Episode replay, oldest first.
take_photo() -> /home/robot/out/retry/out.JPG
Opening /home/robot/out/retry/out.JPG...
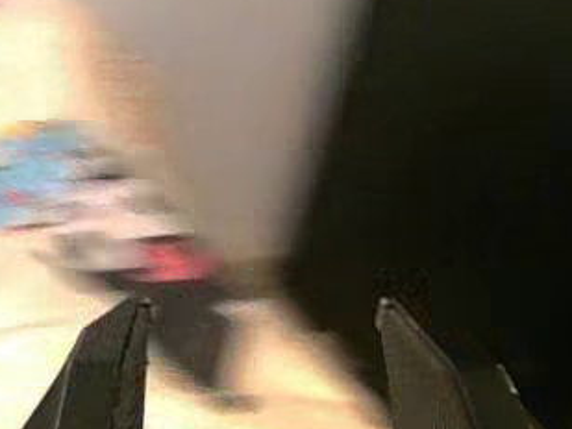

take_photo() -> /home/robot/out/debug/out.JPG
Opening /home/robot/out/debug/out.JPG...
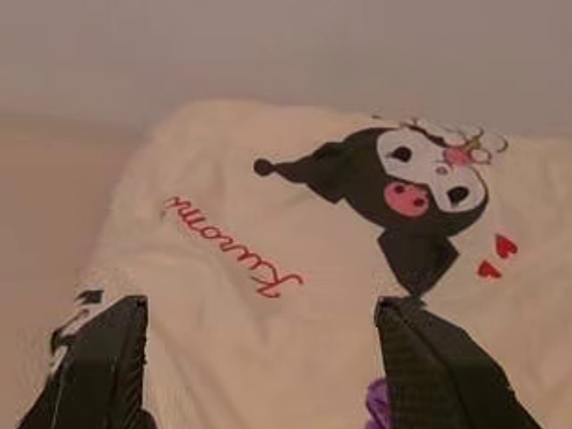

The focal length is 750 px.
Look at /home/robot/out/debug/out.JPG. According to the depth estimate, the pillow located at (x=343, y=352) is 55.5cm from the camera.
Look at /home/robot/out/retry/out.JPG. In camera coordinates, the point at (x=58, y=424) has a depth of 7.6cm.
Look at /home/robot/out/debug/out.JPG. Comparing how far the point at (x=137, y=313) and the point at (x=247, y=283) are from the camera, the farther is the point at (x=247, y=283).
